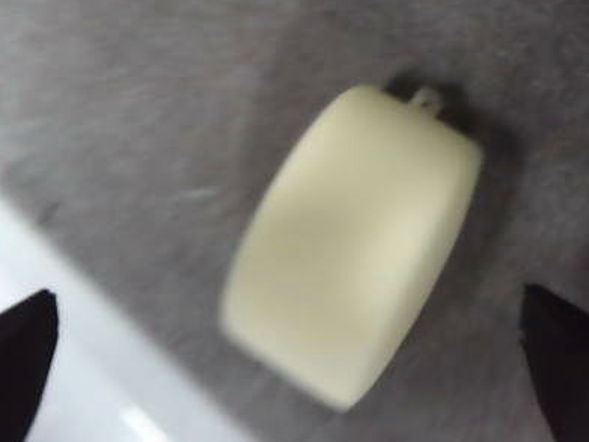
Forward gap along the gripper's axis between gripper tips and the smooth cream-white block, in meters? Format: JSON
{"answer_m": 0.007}
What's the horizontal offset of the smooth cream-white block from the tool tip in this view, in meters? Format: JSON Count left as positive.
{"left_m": -0.011}
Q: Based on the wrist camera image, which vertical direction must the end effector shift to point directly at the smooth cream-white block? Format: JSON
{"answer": "up"}
